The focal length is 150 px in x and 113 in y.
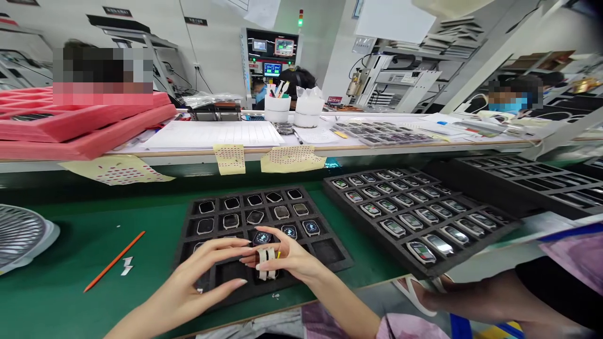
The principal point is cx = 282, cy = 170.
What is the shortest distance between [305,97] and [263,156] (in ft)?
0.934

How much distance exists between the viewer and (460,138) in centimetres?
54.7

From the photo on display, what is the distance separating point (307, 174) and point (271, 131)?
3.264ft

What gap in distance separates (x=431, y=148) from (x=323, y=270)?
0.594 metres

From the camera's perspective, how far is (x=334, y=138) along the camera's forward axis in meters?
0.441

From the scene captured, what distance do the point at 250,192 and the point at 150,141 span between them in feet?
1.014

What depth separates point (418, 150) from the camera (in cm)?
49.0

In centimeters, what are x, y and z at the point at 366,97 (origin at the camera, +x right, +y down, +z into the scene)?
(71.5, -83.1, 127.9)

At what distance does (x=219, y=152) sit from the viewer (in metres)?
0.344

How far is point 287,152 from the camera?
15.29 inches

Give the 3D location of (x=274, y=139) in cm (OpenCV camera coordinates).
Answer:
(-2.2, -10.8, 39.6)

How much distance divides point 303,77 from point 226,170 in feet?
2.797

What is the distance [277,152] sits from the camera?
0.380 meters

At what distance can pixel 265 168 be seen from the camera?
0.421 m

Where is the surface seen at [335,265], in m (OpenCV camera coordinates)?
(0.112, 0.265, 0.315)

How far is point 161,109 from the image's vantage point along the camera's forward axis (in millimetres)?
440

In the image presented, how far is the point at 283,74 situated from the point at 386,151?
81.3cm

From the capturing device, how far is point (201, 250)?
18.8cm
